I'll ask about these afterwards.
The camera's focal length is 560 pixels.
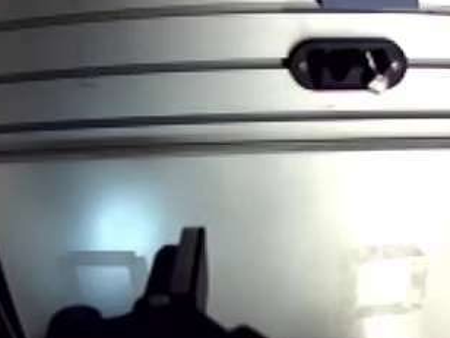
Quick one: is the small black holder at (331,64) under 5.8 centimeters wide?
Yep
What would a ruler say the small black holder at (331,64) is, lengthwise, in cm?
About 10.9 centimeters
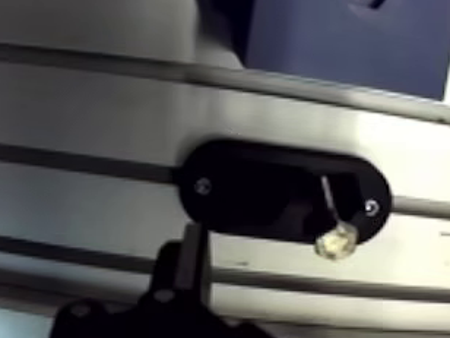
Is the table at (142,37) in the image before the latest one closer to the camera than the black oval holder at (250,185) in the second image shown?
Nope
